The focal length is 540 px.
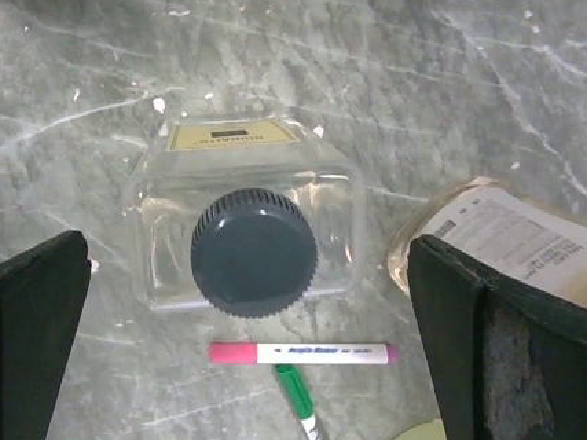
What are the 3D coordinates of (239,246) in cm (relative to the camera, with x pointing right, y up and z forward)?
(-1.5, -0.7, 14.6)

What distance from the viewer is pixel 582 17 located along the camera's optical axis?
1.077ft

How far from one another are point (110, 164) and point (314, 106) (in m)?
0.125

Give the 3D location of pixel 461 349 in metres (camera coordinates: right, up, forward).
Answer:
(0.035, -0.027, 0.118)

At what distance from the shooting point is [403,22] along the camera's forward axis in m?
0.312

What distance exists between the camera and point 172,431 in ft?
1.210

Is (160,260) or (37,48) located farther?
(37,48)

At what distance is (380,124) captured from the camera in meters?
0.328

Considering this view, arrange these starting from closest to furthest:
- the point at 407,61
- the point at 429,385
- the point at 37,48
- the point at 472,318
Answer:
the point at 472,318 → the point at 37,48 → the point at 407,61 → the point at 429,385

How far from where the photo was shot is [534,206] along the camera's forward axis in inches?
10.91

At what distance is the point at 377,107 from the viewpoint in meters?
0.325

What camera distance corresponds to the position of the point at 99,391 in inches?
13.87

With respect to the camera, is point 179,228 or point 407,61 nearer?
point 179,228

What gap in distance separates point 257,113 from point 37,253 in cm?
21.1

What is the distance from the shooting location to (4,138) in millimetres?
297

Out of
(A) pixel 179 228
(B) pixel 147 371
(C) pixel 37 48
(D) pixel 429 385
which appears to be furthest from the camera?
(D) pixel 429 385

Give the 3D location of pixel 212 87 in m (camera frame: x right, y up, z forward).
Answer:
(-0.047, 0.077, 0.306)

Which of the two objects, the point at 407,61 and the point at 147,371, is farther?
the point at 147,371

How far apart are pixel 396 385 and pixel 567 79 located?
230 mm

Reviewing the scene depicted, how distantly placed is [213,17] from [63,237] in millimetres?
202

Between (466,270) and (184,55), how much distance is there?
231 mm

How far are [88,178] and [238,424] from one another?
19.3cm

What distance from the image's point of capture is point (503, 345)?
0.324 feet
